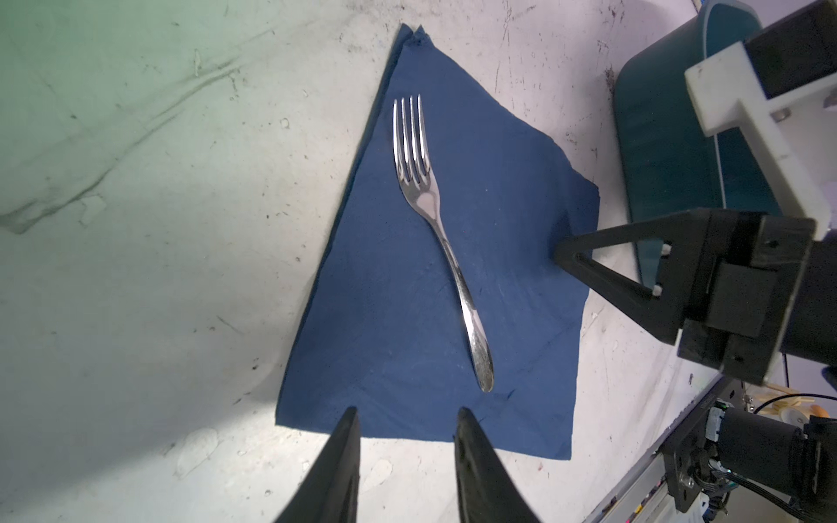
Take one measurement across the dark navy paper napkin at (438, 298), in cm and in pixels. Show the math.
Actual span: about 20.5 cm
Edges: (422, 439), (465, 72)
Apparent span = sqrt((465 - 422)^2 + (439 - 72)^2) = 370 px
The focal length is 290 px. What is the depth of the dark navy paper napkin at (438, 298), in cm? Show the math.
Distance = focal length * actual span / apparent span = 290 * 20.5 / 370 = 16.1 cm
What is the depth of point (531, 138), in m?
0.21
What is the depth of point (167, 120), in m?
0.12
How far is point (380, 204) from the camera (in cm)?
15.5
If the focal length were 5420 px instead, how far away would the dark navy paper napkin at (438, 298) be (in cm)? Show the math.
Distance = focal length * actual span / apparent span = 5420 * 20.5 / 370 = 300.3 cm
